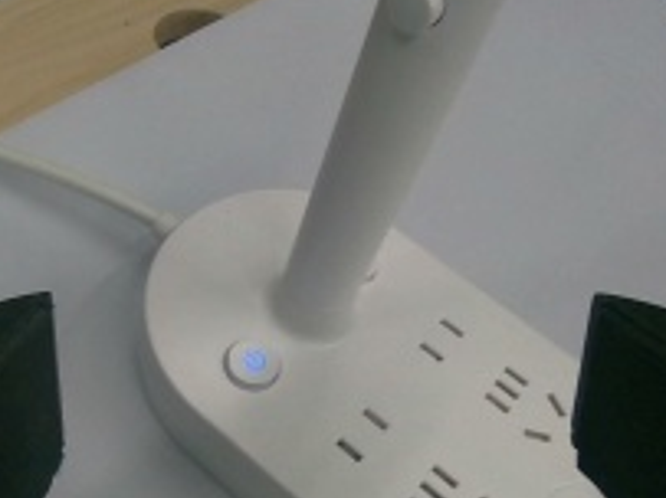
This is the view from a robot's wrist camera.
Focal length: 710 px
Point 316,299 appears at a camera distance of 19.9 centimeters.
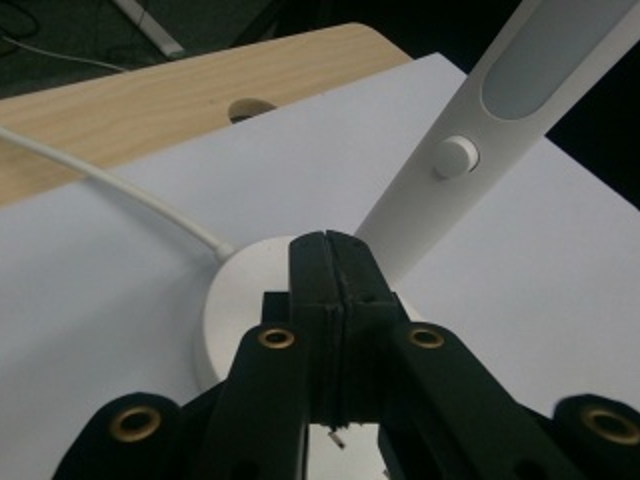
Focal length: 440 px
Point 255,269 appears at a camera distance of 19.7 centimeters.
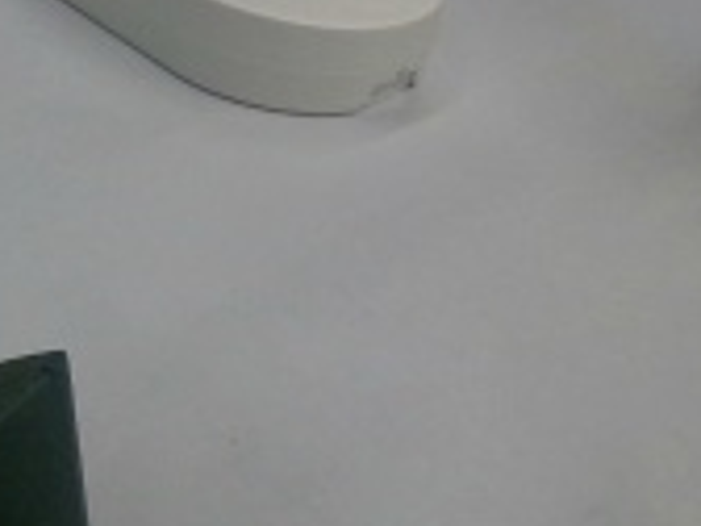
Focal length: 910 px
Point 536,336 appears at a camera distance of 23.0 centimeters.
